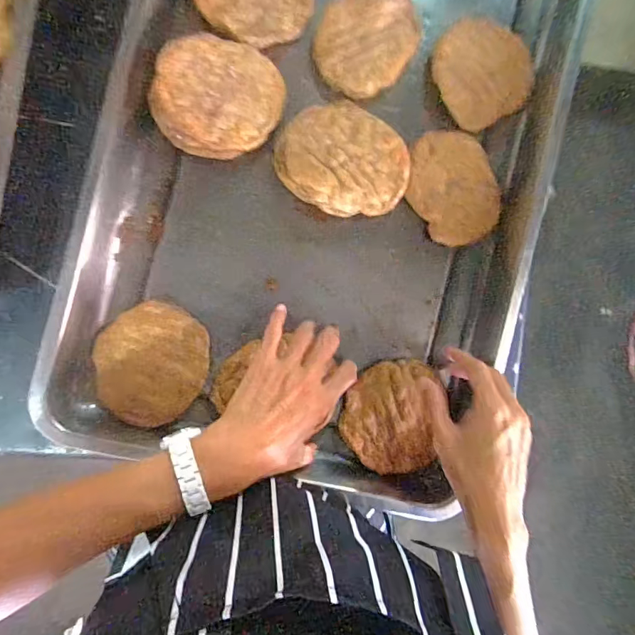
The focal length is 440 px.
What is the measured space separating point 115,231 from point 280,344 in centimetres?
18.1

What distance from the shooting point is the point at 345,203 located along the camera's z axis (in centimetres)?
39.4

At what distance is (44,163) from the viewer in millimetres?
392

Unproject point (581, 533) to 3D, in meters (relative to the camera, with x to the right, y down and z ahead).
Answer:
(1.079, 0.882, 1.784)

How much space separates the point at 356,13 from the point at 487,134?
17.5 cm

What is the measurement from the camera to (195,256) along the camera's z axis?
0.407 meters

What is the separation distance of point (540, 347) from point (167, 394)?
189.1 cm

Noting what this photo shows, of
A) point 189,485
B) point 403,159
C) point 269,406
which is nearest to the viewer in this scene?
point 189,485

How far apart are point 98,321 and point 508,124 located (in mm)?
437

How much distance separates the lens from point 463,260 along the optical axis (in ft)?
1.443

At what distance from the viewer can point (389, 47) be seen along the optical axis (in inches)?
16.13

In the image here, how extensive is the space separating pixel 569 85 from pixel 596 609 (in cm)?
204.4

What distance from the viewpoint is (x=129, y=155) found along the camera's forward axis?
1.248 ft

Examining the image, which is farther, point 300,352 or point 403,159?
point 403,159

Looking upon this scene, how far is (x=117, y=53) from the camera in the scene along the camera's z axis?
35.6 cm

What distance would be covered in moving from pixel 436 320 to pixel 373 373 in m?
0.086

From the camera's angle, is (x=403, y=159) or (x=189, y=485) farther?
(x=403, y=159)

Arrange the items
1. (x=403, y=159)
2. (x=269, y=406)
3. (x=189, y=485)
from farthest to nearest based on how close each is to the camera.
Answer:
(x=403, y=159)
(x=269, y=406)
(x=189, y=485)

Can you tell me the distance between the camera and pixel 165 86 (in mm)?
354

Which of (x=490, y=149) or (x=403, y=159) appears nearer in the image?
(x=403, y=159)

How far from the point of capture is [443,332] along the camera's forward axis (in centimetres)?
44.1

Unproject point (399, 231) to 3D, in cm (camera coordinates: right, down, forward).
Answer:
(8.1, -8.5, 43.2)

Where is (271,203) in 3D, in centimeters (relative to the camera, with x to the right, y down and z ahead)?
(-4.4, -10.8, 41.8)
